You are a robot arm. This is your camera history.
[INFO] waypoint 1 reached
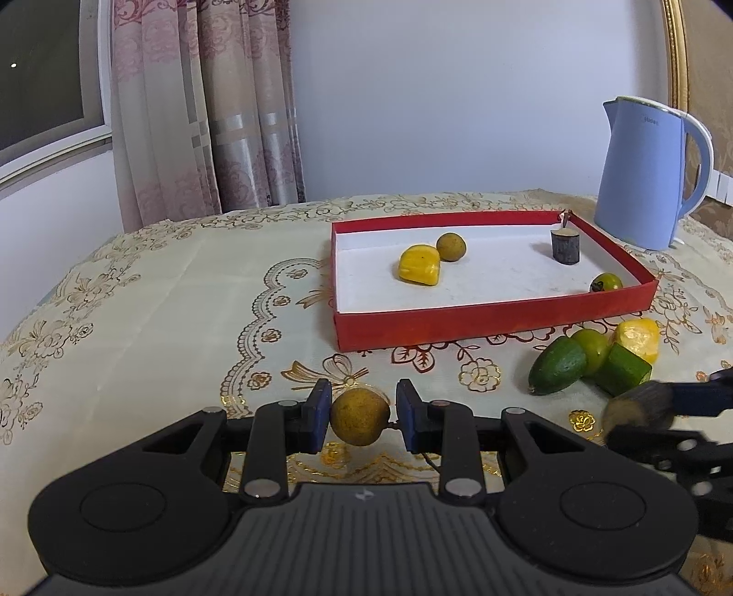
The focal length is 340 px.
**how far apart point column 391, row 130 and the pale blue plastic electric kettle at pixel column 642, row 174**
approx. 89.6 centimetres

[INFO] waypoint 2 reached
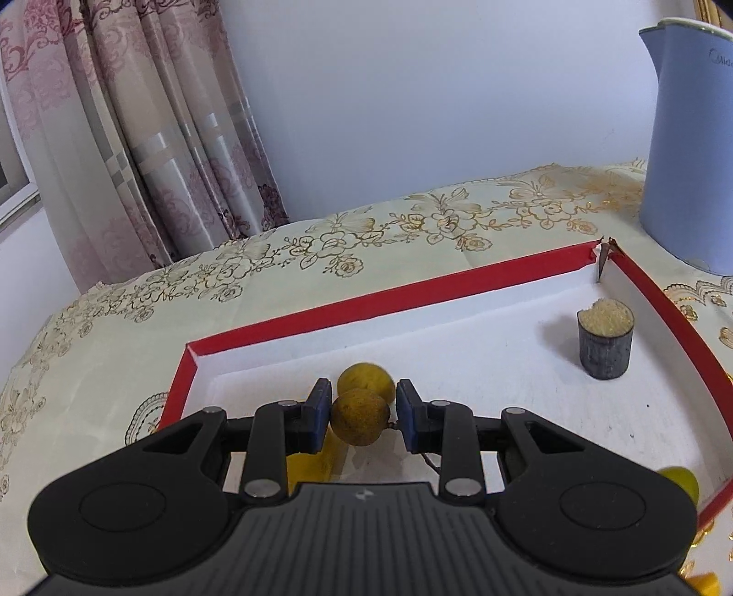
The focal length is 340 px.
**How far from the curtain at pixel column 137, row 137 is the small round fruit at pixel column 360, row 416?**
approx. 74.2 centimetres

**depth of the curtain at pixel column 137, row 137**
approx. 54.2 centimetres

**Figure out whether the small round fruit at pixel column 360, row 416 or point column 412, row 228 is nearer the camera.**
the small round fruit at pixel column 360, row 416

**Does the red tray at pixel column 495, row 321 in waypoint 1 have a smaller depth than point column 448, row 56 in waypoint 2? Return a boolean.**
true

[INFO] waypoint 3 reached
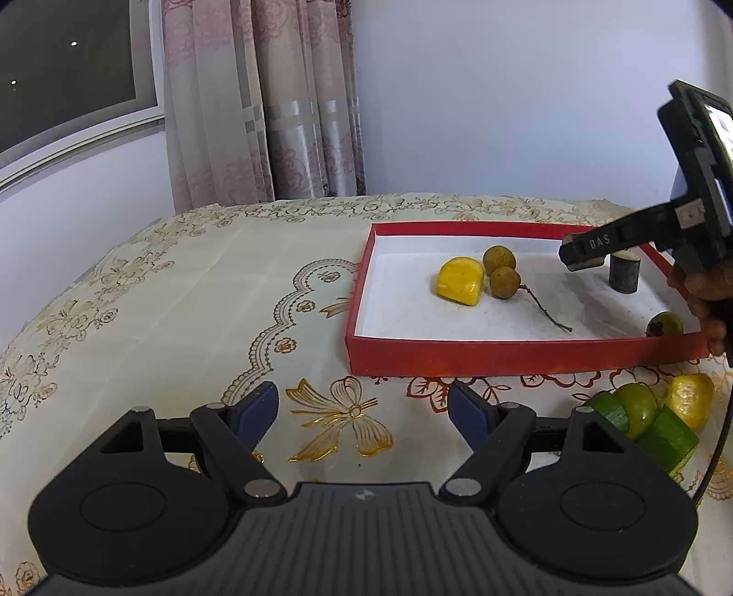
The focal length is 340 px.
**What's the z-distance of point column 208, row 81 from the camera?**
approx. 60.3 centimetres

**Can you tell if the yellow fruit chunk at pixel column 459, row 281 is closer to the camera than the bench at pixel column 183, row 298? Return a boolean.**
true

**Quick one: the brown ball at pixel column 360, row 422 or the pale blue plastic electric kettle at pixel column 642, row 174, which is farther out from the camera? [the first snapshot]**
the pale blue plastic electric kettle

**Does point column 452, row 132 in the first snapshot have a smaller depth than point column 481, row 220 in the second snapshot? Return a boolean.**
false

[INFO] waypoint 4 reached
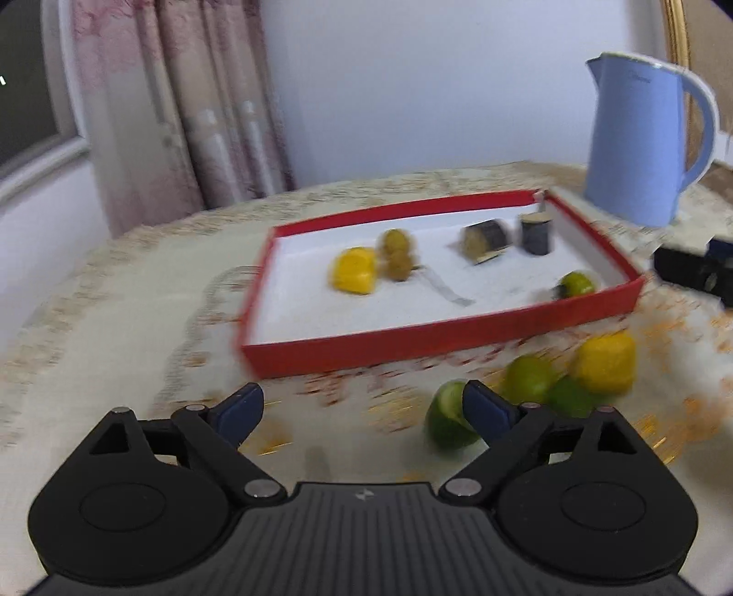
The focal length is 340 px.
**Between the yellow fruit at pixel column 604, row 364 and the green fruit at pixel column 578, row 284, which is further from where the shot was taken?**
the green fruit

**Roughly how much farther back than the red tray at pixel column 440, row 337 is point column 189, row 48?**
approx. 35.6 centimetres

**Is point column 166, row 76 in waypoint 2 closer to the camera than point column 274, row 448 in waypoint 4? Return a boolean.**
false

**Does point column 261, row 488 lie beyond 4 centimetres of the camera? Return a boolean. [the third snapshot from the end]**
true

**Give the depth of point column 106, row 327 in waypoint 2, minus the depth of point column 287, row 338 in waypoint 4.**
7.6 centimetres

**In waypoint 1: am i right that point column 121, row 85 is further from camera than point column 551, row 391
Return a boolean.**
true

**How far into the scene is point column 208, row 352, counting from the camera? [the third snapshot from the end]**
approx. 22.7 centimetres

